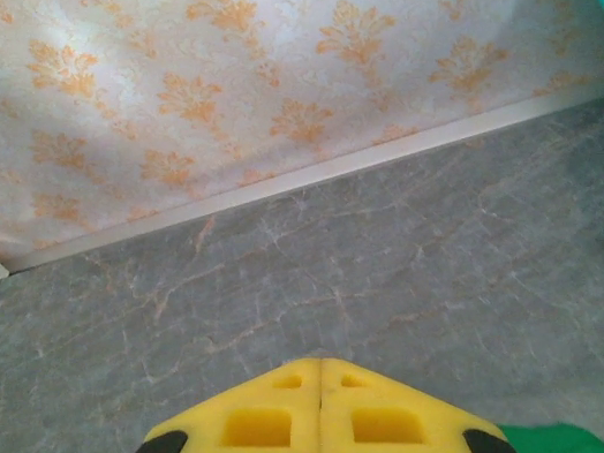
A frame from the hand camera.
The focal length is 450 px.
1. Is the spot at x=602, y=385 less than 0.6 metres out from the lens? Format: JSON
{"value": true}
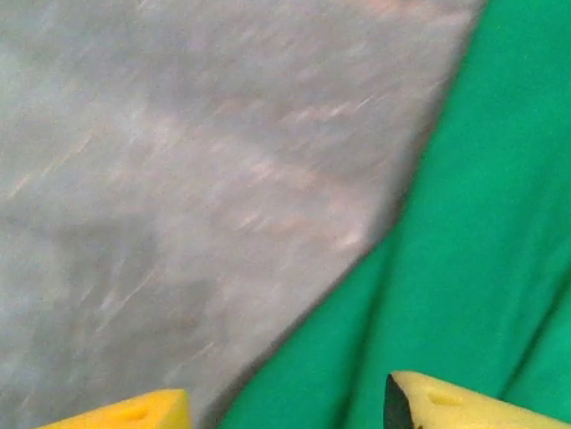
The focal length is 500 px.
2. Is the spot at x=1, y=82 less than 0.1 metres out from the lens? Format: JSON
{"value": false}
